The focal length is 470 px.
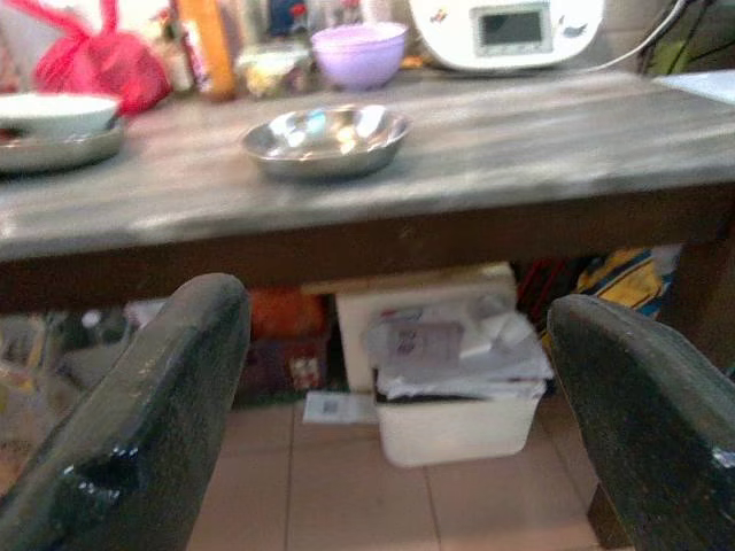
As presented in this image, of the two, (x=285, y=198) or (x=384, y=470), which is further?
(x=384, y=470)

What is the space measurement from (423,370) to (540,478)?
34.7cm

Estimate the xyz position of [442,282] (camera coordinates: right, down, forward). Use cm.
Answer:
(14.6, 2.0, 97.5)

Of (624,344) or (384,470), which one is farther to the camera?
(384,470)

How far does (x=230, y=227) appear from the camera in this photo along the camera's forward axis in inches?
13.96

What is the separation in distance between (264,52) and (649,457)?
0.72m

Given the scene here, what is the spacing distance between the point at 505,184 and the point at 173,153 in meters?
0.34

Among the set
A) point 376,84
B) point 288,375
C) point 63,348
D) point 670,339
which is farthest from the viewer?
point 288,375

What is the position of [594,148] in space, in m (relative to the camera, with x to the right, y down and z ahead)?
(0.193, -0.109, 0.406)

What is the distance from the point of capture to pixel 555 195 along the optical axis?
368 mm

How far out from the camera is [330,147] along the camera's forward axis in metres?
0.43

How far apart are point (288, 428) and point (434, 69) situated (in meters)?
0.80

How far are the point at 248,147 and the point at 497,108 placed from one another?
29.5 centimetres

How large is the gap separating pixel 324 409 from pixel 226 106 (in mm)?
694

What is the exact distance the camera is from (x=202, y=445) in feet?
0.24

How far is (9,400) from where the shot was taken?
0.78 meters

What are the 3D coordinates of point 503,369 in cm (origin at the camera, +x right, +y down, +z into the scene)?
(22.8, 16.7, 81.5)

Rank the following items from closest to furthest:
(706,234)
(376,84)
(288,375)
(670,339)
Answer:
(670,339)
(706,234)
(376,84)
(288,375)

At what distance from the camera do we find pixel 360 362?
3.383 ft

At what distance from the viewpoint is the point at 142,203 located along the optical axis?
374 mm

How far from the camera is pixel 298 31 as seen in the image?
2.756 ft

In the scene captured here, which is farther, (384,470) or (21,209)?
(384,470)

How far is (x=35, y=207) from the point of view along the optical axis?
38.3 cm
